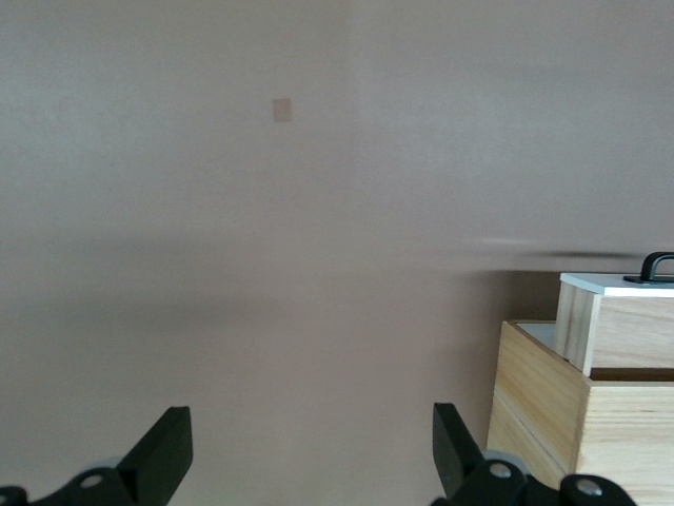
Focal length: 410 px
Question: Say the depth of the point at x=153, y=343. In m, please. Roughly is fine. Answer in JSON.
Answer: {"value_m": 0.59}

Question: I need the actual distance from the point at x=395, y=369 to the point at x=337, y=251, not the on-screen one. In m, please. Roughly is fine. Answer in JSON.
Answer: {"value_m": 0.20}

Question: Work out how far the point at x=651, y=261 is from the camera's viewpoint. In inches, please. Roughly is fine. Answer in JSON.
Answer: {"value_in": 17}

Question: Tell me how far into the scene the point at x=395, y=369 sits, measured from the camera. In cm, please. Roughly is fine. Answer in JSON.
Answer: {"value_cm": 62}

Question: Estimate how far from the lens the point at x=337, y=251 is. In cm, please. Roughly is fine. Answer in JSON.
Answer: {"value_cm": 58}

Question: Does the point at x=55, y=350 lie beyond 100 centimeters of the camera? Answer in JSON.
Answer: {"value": false}

